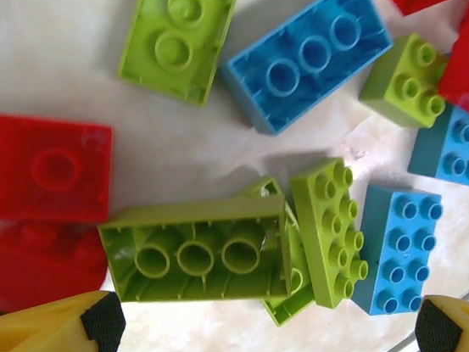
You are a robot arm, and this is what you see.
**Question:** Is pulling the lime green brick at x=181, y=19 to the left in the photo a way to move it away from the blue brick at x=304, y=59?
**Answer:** Yes

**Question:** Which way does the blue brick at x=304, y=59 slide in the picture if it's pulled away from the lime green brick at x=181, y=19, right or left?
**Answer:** Right

